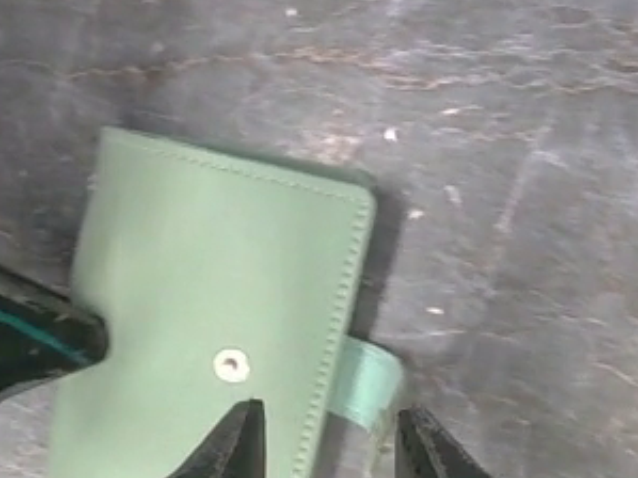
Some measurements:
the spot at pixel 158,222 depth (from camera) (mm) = 232
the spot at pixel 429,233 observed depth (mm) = 220
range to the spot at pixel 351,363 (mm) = 224
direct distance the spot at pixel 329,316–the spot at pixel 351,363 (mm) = 17
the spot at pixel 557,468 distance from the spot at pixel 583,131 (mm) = 86
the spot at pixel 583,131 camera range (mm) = 210
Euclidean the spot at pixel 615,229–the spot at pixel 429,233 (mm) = 47
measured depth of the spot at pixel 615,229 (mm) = 208
